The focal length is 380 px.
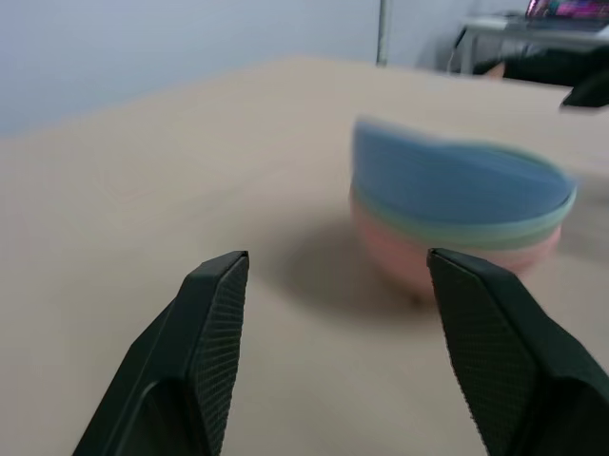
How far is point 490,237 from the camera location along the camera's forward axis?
193mm

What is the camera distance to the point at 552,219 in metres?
0.197

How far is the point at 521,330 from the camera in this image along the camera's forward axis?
0.063 m

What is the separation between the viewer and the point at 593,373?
5.9cm

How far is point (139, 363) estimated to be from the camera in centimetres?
6.0

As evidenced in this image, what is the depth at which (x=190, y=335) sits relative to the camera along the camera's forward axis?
0.063m

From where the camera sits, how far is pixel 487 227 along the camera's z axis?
0.191 m

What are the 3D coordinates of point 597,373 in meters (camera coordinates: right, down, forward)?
(0.047, 0.023, 0.059)

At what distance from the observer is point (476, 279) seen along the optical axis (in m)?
0.075

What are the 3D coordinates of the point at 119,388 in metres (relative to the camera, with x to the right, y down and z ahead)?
(-0.029, 0.025, 0.058)

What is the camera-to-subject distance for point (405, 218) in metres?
0.204
